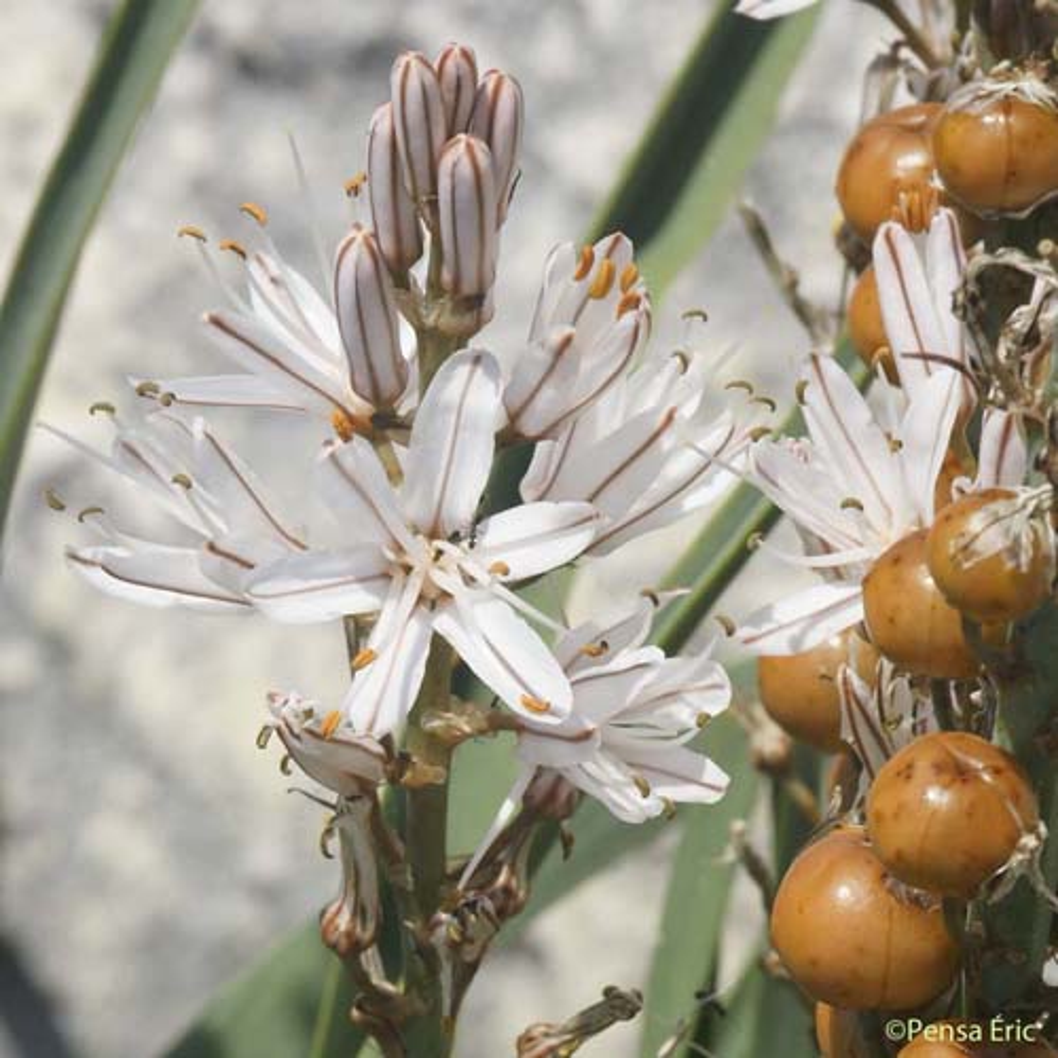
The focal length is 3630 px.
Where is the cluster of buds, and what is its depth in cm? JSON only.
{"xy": [445, 180], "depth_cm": 28.0}
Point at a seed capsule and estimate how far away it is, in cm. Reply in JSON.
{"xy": [860, 929], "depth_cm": 26.9}
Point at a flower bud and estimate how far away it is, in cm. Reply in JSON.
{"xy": [369, 320], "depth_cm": 28.2}
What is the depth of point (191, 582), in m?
0.29
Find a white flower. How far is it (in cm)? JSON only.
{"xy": [432, 557], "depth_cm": 28.4}
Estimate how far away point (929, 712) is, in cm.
28.3
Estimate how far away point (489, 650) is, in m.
0.28
